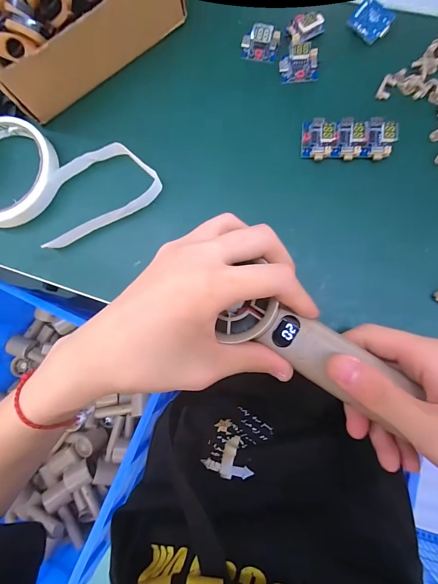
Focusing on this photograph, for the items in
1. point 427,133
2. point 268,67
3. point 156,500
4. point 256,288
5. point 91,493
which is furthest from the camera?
point 91,493

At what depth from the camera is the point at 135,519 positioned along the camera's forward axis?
0.34 metres

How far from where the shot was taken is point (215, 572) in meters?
0.28

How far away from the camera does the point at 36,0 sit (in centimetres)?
25.4

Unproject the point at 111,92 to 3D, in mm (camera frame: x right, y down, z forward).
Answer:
(-93, -174, 268)

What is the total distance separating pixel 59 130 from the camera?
0.898 ft

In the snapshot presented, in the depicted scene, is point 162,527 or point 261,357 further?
point 162,527

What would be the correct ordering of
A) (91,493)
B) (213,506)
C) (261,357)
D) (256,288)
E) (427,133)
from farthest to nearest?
(91,493), (213,506), (427,133), (261,357), (256,288)

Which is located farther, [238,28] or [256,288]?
[238,28]

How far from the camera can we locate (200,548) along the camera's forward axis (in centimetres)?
29.5

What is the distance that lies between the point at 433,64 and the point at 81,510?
99.0cm

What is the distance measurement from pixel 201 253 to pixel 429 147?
0.20 metres

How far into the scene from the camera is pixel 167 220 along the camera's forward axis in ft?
0.90

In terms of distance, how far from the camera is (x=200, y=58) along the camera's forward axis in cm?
26.5

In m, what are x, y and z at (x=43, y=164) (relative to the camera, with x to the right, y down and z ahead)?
(-0.145, -0.105, 0.254)

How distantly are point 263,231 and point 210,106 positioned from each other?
15.4 centimetres

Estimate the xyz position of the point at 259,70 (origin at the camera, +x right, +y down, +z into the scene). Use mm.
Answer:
(34, -186, 259)

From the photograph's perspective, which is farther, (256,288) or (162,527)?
(162,527)

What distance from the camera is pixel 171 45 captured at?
0.879 ft

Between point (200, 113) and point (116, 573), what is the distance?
0.47 metres

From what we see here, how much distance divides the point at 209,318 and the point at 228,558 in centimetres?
26.8

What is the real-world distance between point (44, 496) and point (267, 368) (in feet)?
2.72

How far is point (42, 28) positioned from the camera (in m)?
0.25
